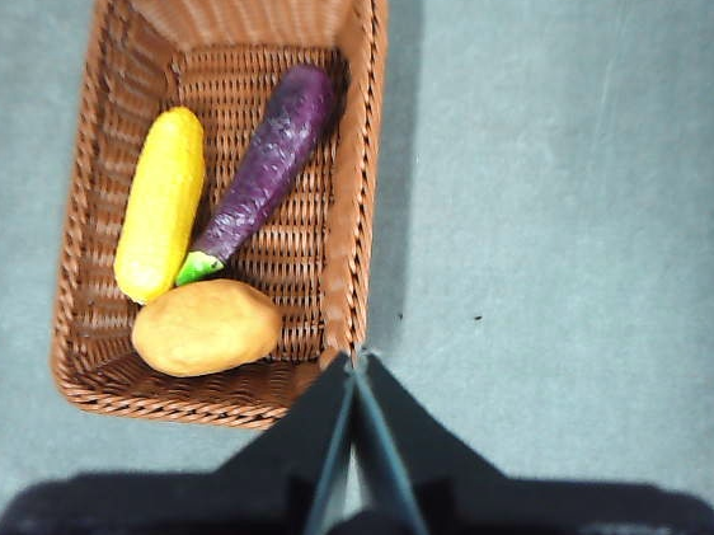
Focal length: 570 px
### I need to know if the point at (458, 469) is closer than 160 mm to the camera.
Yes.

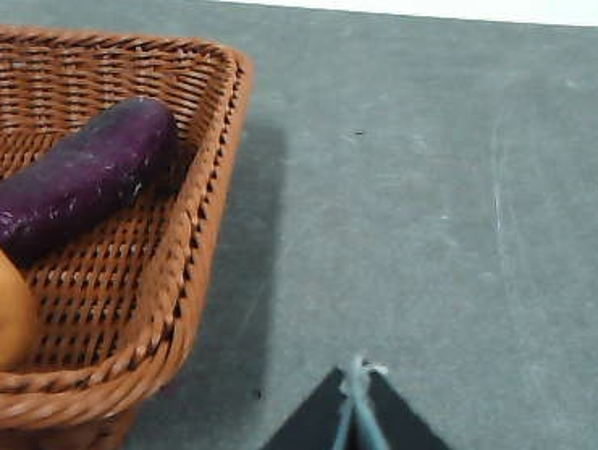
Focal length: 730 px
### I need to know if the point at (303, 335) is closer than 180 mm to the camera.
No.

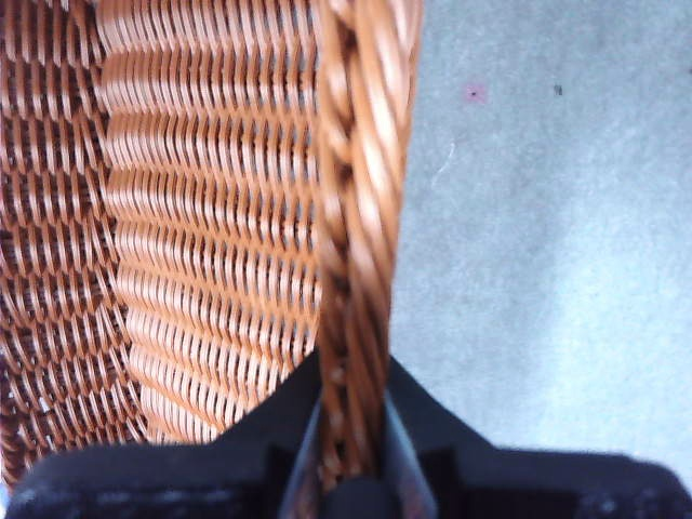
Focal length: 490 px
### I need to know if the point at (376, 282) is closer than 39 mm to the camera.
No.

